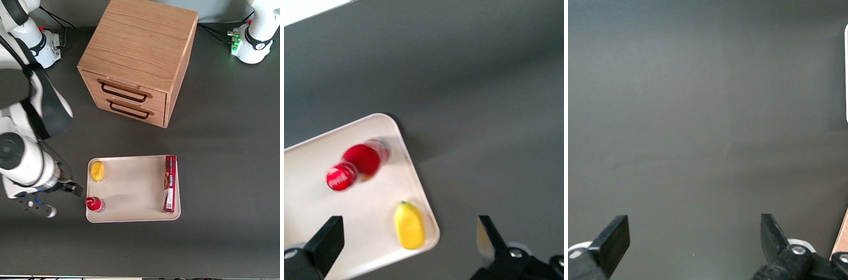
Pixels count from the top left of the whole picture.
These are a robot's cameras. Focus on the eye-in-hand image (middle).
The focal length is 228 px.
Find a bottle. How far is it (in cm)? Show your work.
Position in the image: (362, 163)
Edges: (350, 147), (366, 179)
Size in the image = √((366 - 350)² + (179 - 147)²) = 36 px
True size ≈ 4.6 cm
Depth = focal length · true size / size in the image = 228 · 4.6 / 36 = 29.1 cm
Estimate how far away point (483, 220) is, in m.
0.13
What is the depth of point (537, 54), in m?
0.39
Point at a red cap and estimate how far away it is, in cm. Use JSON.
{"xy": [341, 175], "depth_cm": 23.2}
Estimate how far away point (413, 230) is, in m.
0.37
